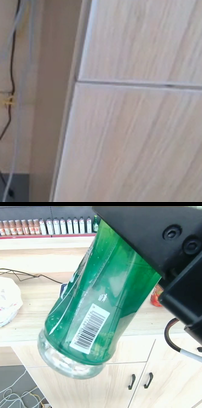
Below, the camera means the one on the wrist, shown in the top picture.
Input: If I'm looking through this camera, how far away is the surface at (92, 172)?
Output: 514 millimeters or so.
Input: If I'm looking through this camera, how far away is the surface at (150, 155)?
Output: 503 millimeters or so.
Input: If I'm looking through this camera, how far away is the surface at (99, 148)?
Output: 483 millimeters or so.
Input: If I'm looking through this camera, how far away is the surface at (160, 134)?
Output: 478 millimeters or so.
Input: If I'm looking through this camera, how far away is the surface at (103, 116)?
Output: 445 millimeters or so.
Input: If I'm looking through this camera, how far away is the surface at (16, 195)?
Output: 1232 millimeters or so.
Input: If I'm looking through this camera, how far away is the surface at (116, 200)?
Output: I'd say 565 millimeters.
